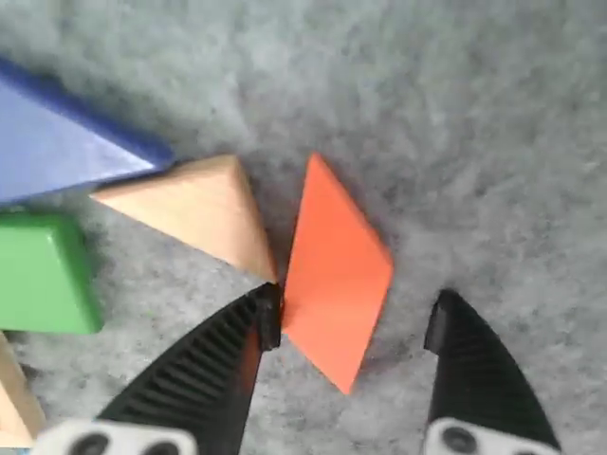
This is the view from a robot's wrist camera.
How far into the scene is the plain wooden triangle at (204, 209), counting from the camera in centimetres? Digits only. 10.0
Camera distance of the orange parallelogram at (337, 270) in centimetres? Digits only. 10.5
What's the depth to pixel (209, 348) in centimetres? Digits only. 9.7
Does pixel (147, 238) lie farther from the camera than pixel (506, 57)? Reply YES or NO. YES
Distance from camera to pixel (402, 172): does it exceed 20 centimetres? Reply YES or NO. NO
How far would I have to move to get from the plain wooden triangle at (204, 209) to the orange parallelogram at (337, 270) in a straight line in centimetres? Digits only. 3.5
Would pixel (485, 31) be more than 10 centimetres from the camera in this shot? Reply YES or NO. NO
